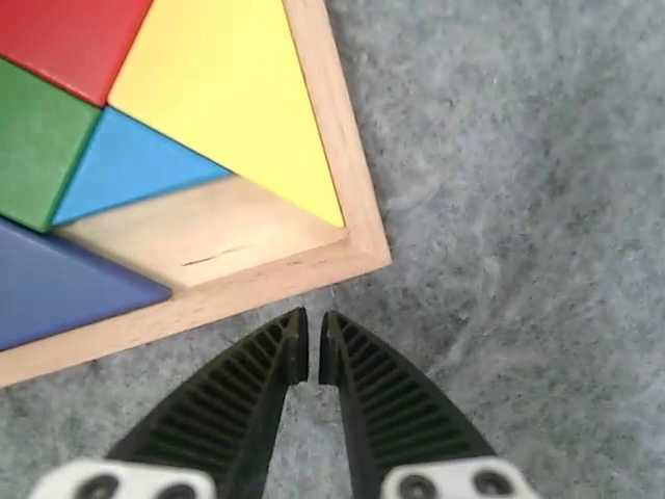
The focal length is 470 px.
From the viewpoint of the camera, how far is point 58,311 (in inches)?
4.97

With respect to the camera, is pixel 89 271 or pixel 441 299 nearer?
pixel 89 271

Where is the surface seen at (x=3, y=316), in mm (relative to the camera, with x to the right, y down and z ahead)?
(-90, 18, 125)

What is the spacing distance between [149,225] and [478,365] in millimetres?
112

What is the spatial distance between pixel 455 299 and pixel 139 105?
10.7 cm

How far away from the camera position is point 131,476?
0.230 feet

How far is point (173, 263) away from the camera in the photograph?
5.32 inches

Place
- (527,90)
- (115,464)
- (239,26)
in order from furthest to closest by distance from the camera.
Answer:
(527,90), (239,26), (115,464)

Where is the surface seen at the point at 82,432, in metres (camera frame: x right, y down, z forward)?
(-0.080, 0.056, 0.143)

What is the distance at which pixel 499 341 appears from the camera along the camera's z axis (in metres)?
0.16

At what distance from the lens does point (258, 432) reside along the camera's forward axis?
3.55 inches

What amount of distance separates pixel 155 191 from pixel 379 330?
0.257 feet

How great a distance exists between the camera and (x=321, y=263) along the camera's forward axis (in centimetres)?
13.6

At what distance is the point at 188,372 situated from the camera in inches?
5.68

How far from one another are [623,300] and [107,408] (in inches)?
6.71

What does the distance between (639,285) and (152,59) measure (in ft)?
0.54

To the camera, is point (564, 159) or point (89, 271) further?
point (564, 159)

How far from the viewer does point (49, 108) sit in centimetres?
11.5

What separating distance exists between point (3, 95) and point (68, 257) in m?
0.04

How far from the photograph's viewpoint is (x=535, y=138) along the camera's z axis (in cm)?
14.4

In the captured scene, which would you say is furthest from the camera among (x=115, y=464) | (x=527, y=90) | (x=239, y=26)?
(x=527, y=90)

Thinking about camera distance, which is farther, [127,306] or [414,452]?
[127,306]

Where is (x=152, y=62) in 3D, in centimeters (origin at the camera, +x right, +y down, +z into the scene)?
(-4.7, -4.6, 11.6)
